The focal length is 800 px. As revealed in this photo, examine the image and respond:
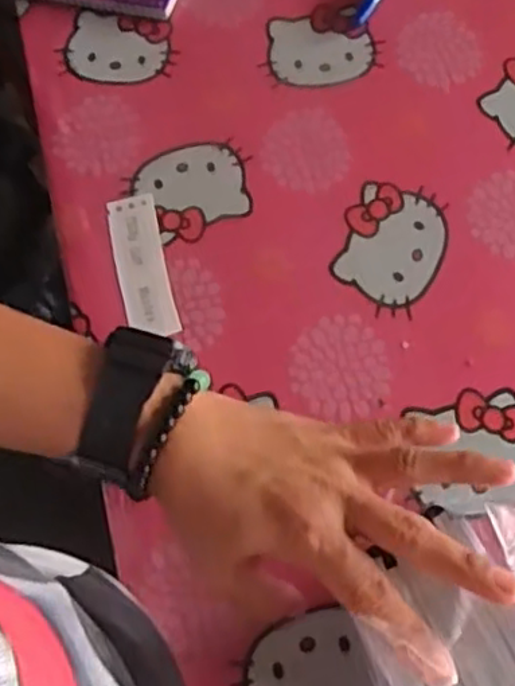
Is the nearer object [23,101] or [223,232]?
[223,232]

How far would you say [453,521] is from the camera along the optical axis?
13.33 inches

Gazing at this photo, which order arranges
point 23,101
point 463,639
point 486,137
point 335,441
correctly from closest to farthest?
point 463,639 → point 335,441 → point 486,137 → point 23,101

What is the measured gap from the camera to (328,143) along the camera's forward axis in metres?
0.551

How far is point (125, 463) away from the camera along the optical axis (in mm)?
351

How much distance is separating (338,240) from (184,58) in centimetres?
19.4

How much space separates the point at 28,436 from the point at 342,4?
0.412 m

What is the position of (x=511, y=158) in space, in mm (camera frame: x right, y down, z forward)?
(177, -129, 536)

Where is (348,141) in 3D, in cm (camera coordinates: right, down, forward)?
(6.4, -14.1, 54.9)

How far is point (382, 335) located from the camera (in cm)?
50.4

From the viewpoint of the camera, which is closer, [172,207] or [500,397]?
[500,397]

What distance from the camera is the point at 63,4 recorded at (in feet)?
2.034

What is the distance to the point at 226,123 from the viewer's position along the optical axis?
0.568 m

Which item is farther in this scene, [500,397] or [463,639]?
[500,397]

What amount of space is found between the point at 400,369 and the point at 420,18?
27.9 centimetres

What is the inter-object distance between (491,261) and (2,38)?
1.392 metres

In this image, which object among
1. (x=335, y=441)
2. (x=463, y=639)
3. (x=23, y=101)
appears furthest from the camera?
(x=23, y=101)

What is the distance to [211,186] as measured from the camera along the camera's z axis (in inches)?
21.91

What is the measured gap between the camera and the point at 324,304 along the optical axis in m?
0.516

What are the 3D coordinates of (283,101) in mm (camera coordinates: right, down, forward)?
(19, -176, 571)

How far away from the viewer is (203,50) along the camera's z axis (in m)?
0.598

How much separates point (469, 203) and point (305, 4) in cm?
20.9

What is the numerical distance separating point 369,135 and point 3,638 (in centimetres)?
40.4
